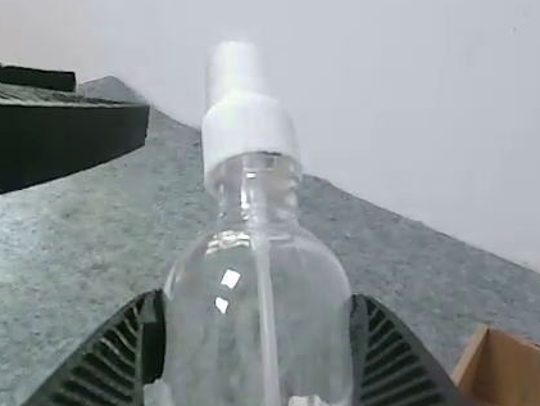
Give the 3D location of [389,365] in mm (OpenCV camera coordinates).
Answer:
(21, 29, 104)

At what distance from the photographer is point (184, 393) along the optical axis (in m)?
0.124

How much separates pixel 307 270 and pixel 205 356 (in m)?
0.029

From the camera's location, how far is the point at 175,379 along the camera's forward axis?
0.124 meters

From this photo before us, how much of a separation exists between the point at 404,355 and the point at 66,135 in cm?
12.3

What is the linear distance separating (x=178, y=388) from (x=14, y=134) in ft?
0.299

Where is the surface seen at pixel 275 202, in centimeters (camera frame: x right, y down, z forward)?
(0.1, 0.0, 13.6)

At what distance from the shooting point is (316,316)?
0.424 feet

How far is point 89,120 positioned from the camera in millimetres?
183

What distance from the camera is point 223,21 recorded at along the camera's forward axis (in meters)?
0.668

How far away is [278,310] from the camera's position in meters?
0.127

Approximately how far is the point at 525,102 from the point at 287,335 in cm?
46.1

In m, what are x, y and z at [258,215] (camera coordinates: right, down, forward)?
(-0.003, 0.003, 0.134)

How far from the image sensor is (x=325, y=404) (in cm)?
12.2

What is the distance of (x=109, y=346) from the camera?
0.369 ft

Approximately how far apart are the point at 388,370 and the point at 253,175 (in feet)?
0.182

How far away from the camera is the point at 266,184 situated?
0.137 meters

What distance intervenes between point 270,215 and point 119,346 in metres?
0.044

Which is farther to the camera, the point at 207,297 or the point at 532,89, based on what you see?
the point at 532,89
